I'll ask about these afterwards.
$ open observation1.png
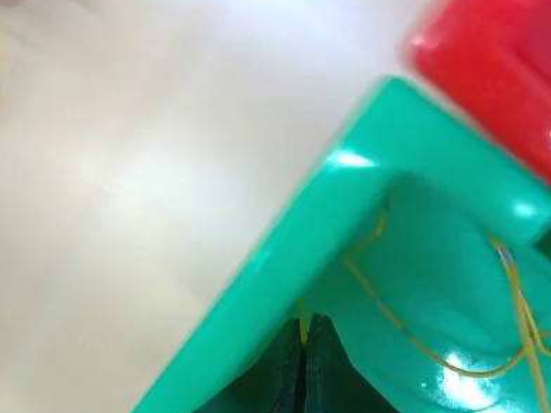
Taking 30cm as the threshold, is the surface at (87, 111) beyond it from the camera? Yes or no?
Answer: no
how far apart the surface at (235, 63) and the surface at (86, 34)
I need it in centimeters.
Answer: 4.8cm
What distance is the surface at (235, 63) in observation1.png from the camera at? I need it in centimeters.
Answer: 16.8cm
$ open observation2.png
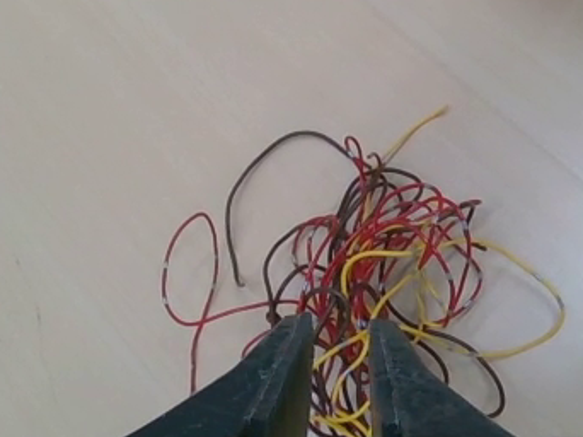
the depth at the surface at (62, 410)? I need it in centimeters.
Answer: 31.0cm
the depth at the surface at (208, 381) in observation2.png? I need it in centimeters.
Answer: 29.0cm
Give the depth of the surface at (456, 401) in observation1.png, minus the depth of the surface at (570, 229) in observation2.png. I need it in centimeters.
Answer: -9.2cm
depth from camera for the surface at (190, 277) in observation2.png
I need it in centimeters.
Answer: 30.6cm
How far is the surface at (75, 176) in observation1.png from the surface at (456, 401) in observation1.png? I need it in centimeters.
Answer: 14.2cm
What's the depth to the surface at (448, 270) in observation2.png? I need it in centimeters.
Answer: 26.6cm
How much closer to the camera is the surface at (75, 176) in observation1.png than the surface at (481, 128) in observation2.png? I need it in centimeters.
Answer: 8.9cm
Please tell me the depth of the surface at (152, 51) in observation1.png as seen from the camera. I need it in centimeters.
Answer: 17.4cm
